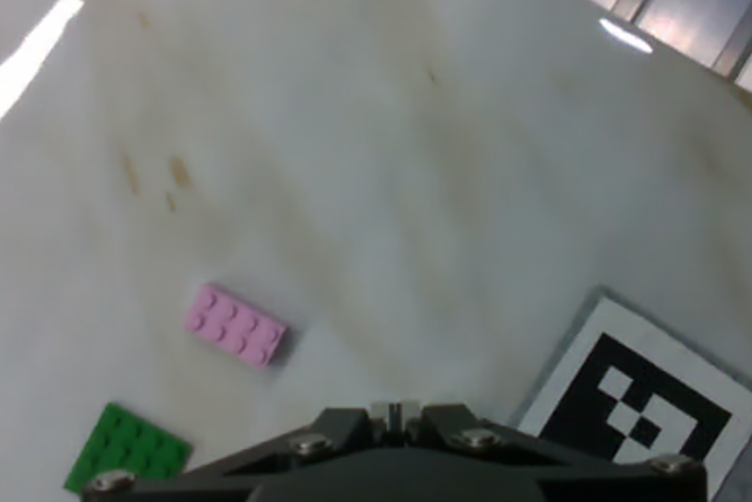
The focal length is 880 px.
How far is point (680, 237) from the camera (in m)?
0.302
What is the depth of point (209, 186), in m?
0.307
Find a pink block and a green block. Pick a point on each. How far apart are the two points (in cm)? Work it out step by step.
Pink block: pixel (239, 327), depth: about 29.4 cm
Green block: pixel (129, 448), depth: about 29.9 cm
Offset across the image: about 5.6 cm
Depth offset = 29.9 - 29.4 = 0.5 cm
Total distance = sqrt(offset across the image^2 + depth offset^2) = sqrt(5.6^2 + 0.5^2) = 5.6 cm
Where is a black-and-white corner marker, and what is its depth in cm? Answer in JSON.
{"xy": [641, 399], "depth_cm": 29.6}
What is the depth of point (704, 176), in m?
0.303
